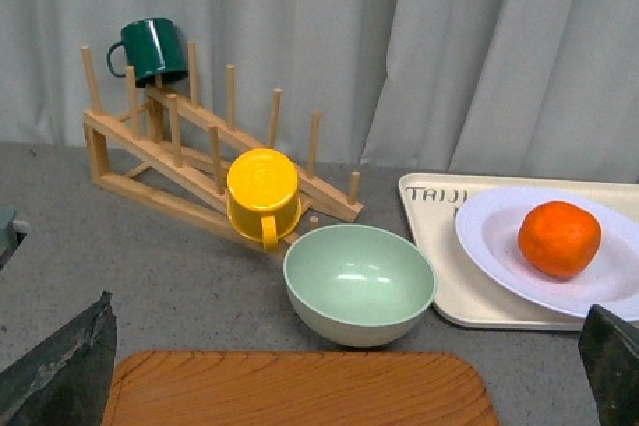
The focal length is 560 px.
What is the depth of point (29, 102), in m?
0.757
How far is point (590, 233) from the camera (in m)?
0.549
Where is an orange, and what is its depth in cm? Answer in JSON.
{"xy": [561, 235], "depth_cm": 55.1}
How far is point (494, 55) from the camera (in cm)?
67.4
